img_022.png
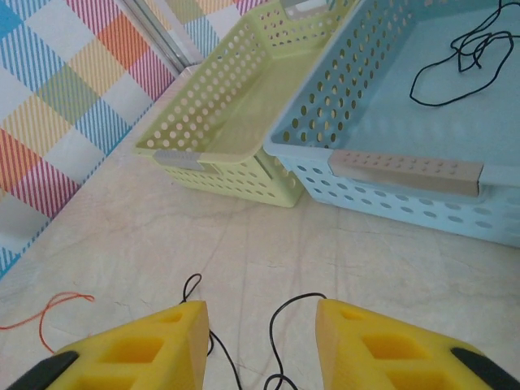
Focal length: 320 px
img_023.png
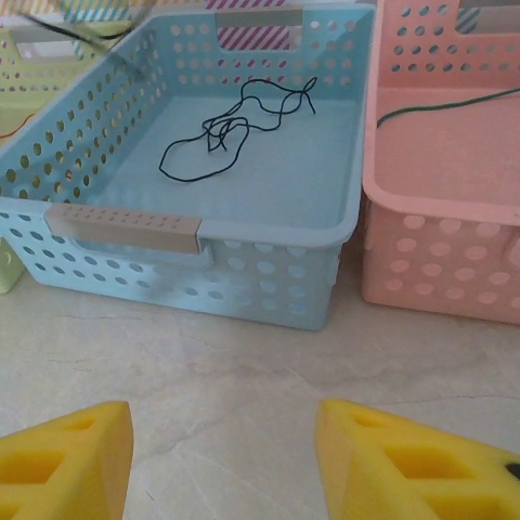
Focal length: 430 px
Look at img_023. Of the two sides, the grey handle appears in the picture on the left.
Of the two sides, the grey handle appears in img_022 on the right.
